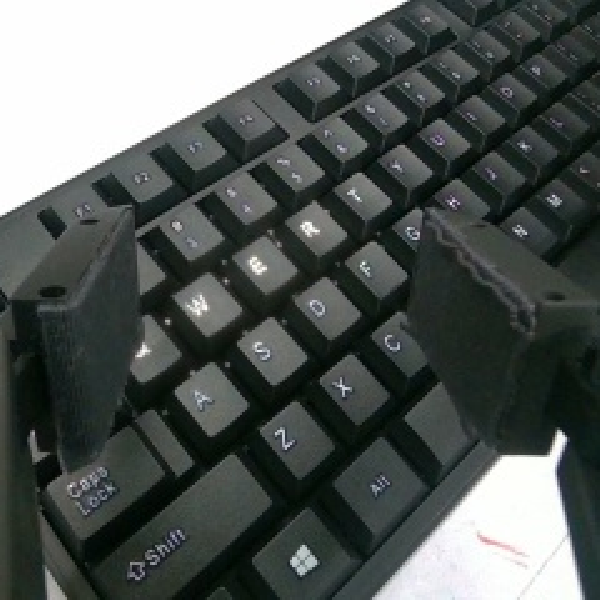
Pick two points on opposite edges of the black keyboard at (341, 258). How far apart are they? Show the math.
Physical span ~ 13.2 cm
Edge pixels: (249, 86), (467, 492)
Span in pixels = sqrt((467 - 249)**2 + (492 - 86)**2) = 461 px
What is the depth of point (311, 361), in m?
0.132
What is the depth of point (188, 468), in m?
0.118
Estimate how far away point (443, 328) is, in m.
0.096
